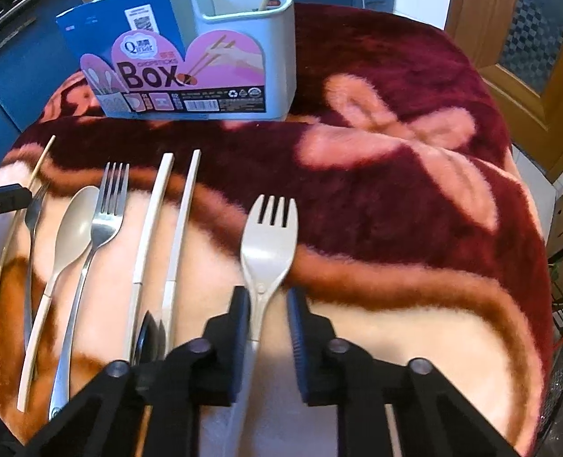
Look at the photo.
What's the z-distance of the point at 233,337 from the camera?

roughly 8.6 cm

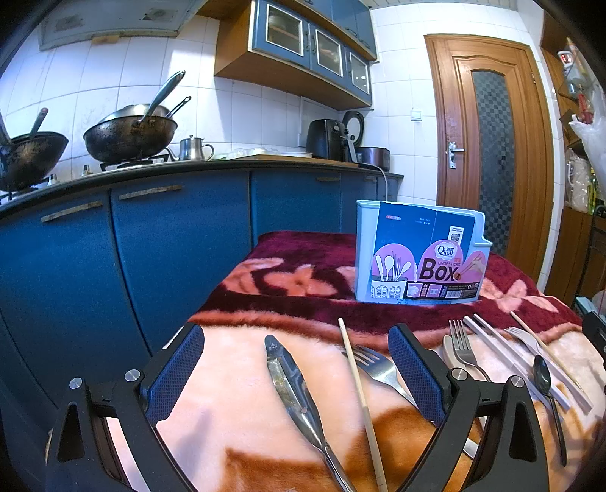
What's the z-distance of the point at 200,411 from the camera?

roughly 12.8 cm

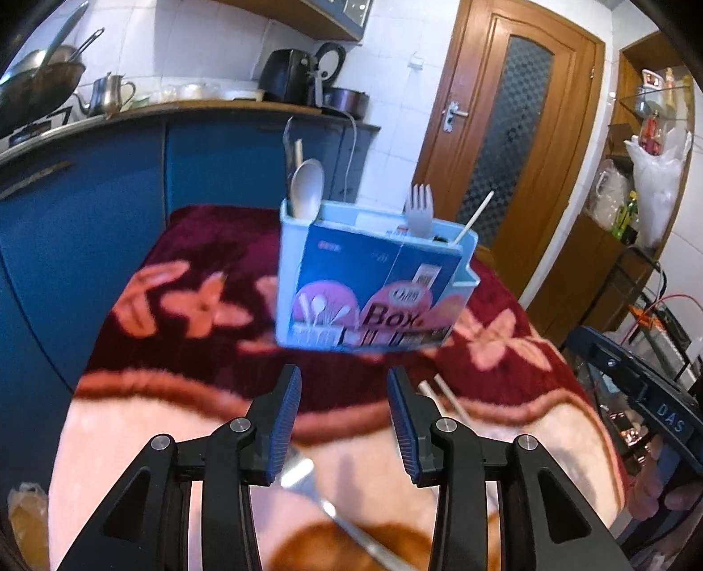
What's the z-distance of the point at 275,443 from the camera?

roughly 7.0 cm

